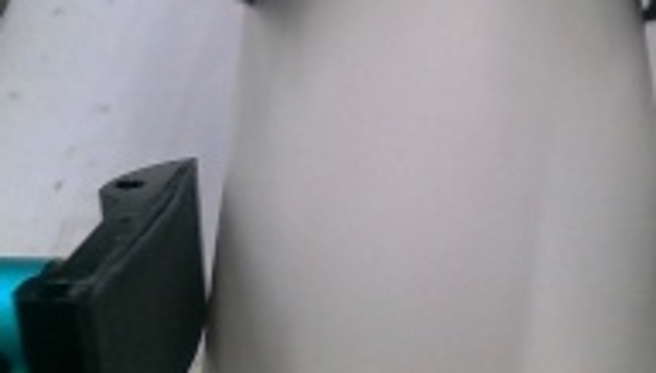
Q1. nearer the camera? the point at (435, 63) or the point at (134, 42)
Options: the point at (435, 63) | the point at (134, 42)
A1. the point at (435, 63)

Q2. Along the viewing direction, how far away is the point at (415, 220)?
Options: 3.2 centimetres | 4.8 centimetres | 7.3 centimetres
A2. 7.3 centimetres

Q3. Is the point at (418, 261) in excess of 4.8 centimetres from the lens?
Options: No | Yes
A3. Yes

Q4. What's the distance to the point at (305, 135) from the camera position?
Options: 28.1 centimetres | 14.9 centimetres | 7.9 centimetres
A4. 7.9 centimetres

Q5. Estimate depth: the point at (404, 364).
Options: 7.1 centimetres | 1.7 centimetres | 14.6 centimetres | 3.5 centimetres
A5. 7.1 centimetres

